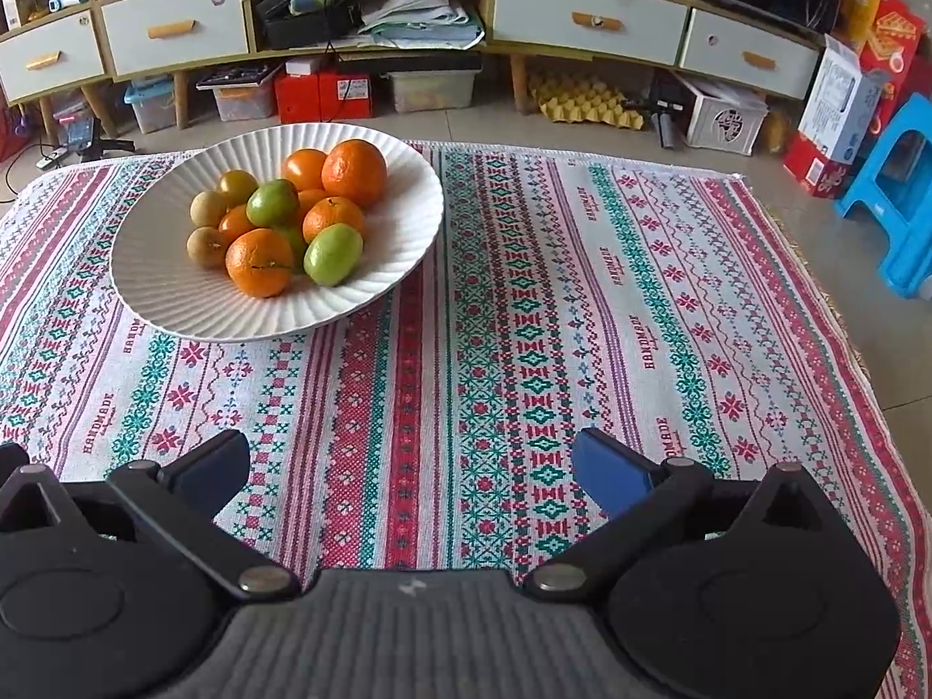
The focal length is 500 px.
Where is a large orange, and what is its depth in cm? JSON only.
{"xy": [353, 171], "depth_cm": 29.1}
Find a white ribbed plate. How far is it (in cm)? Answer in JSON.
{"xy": [174, 295], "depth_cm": 26.1}
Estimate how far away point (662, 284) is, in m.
0.308
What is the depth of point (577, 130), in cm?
112.6
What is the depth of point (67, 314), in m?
0.289
